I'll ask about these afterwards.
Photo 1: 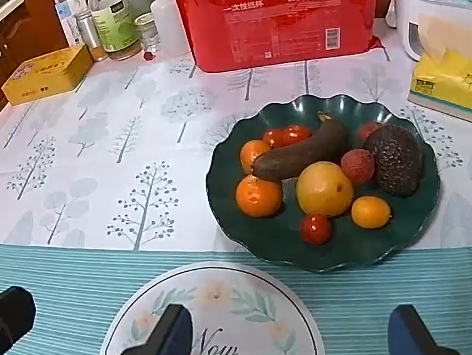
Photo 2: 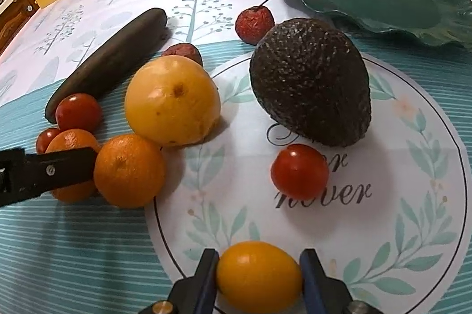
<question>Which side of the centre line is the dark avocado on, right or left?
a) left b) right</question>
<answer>b)</answer>
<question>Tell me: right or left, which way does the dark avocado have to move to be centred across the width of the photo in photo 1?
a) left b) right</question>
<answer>a)</answer>
